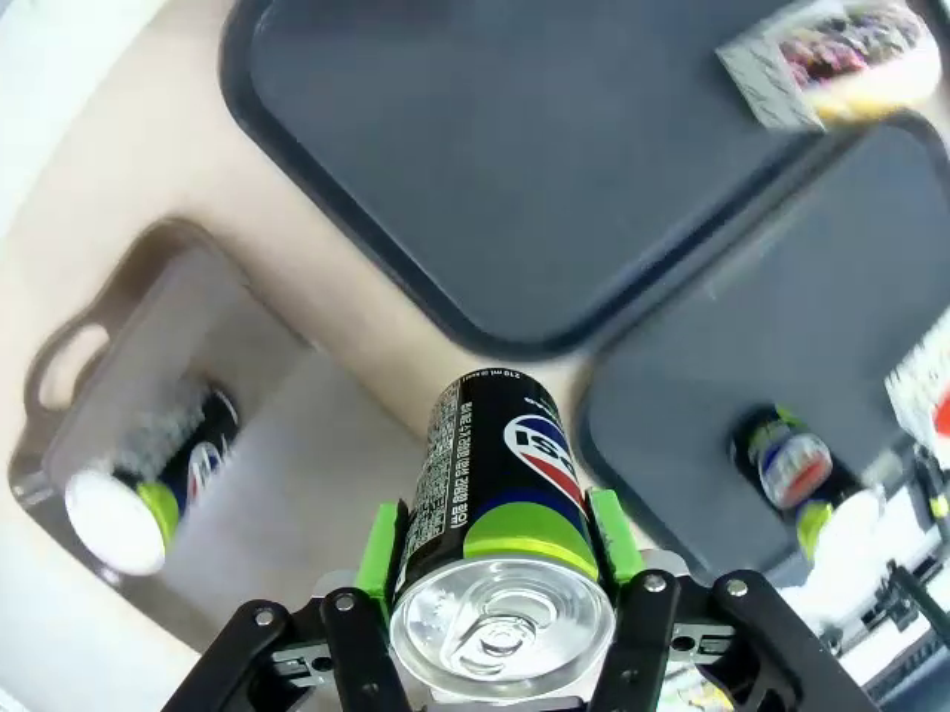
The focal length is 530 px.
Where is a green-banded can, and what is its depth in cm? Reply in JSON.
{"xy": [502, 614], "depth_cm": 10.6}
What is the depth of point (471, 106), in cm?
23.9
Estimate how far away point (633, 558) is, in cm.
11.0
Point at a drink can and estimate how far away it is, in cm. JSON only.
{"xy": [129, 497], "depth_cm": 18.1}
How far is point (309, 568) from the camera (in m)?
0.349
